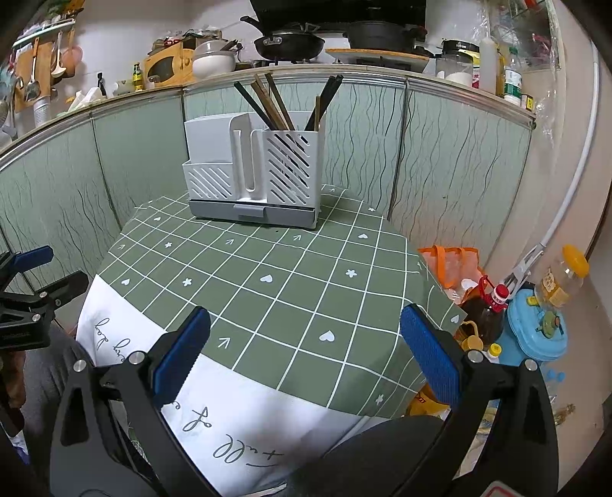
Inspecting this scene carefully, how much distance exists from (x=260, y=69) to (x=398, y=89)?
46.6cm

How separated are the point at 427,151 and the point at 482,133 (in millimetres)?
198

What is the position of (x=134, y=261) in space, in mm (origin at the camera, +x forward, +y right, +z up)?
(313, -277, -28)

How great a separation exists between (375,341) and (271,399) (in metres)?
0.12

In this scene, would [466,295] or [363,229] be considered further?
[466,295]

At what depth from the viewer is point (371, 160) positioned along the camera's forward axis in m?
0.69

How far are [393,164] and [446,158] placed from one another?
0.17 m

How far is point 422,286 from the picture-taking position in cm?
27.6

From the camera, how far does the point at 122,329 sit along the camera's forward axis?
0.21 metres

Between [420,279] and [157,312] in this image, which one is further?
[420,279]

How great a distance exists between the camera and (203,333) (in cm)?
9.9

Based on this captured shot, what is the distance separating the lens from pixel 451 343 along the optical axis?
74 mm

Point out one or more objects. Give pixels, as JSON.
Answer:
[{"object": "blue container", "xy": [532, 327]}]

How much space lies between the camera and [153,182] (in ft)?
2.69

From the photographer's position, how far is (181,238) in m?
0.36

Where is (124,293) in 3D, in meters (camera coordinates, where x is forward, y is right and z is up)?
(0.257, -0.253, -0.069)

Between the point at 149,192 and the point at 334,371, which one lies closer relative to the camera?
the point at 334,371

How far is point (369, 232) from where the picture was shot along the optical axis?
39.0 centimetres
